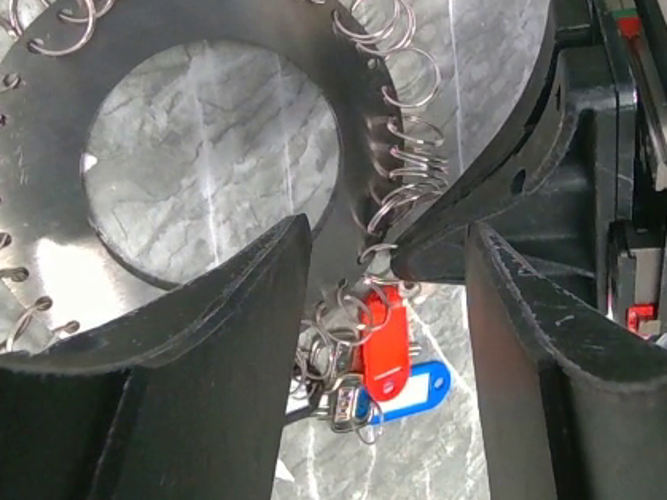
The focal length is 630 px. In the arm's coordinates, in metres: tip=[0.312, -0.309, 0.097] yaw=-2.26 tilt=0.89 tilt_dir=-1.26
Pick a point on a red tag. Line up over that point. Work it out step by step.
Red tag: pixel (386, 352)
Spot straight below the gripper: (262, 175)
Gap right in the image: about 0.049 m
Gap up in the image: about -0.079 m
Image right, in the arm's axes = (cos(yaw), sin(yaw)) = (cos(-2.26), sin(-2.26)) = (-0.636, -0.772)
Image up, in the arm's axes = (-sin(yaw), cos(yaw)) = (0.772, -0.636)
Move = gap right * image right + gap up * image up = 0.049 * (-0.636, -0.772) + (-0.079) * (0.772, -0.636) = (-0.092, 0.012) m
Target = tip + move = (0.312, -0.309) + (-0.092, 0.012) = (0.220, -0.297) m
Distance to move = sqrt((-0.092)^2 + 0.012^2) = 0.093 m
Already lined up (within 0.02 m)? 0.093 >= 0.02, so no
